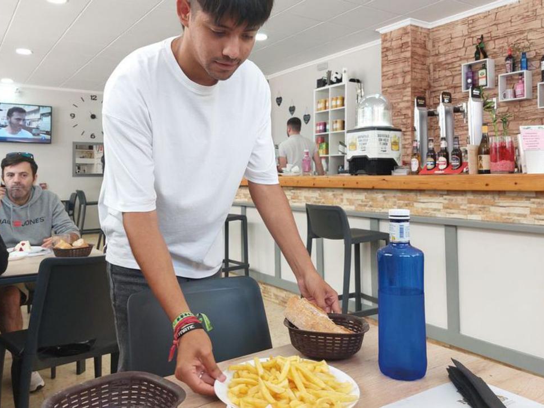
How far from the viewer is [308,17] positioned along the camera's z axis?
5120mm

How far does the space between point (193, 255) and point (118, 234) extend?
20 cm

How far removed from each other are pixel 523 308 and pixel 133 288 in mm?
1955

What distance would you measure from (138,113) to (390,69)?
5057mm

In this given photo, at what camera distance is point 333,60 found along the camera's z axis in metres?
6.80

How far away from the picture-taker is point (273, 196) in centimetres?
130

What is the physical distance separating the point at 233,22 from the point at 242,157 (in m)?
0.40

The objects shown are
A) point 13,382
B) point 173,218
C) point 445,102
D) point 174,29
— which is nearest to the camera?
point 173,218

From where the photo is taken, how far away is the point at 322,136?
23.2 ft

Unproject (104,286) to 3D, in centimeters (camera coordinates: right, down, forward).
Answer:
(-63, 31, 181)

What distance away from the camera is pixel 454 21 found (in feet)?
17.3

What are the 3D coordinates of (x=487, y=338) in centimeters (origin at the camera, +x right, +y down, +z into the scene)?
(111, 69, 255)

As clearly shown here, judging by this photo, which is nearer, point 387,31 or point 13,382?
point 13,382

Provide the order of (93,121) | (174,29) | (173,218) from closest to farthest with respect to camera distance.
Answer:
(173,218) < (174,29) < (93,121)

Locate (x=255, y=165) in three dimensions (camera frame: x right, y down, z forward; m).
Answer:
(-0.04, -0.10, 1.31)

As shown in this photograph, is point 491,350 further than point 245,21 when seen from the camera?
Yes

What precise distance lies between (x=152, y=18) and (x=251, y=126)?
423 centimetres

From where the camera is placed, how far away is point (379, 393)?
78cm

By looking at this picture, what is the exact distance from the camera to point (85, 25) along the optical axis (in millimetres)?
5111

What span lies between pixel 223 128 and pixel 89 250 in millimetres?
1326

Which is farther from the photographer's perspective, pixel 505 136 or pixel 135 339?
pixel 505 136

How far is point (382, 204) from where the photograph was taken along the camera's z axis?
3117mm

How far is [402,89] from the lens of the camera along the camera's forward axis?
553 centimetres
